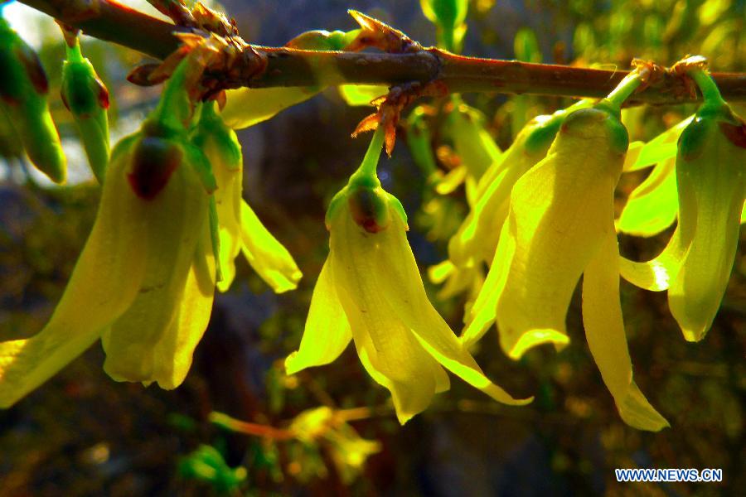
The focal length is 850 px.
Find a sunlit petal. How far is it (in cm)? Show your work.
Pixel: (159, 277)
Opposite edges: (124, 379), (192, 167)
Span in pixels = sqrt((192 - 124)**2 + (379 - 167)**2) = 223 px
Physical span ~ 1.7 cm
Depth = focal length * physical span / span in pixels = 850 * 1.7 / 223 = 6.5 cm
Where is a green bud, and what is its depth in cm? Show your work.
Pixel: (87, 107)
Opposite edges: (75, 41), (102, 181)
Span in pixels = sqrt((102 - 75)**2 + (181 - 41)**2) = 143 px
Physical span ~ 1.3 cm
Depth = focal length * physical span / span in pixels = 850 * 1.3 / 143 = 7.7 cm
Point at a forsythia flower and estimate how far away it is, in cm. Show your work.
Pixel: (566, 253)
Opposite edges: (566, 118), (626, 422)
Span in pixels = sqrt((626 - 566)**2 + (422 - 118)**2) = 310 px
Physical span ~ 2.5 cm
Depth = focal length * physical span / span in pixels = 850 * 2.5 / 310 = 6.9 cm
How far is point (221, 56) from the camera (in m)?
0.07
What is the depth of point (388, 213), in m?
0.07
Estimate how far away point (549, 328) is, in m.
0.07
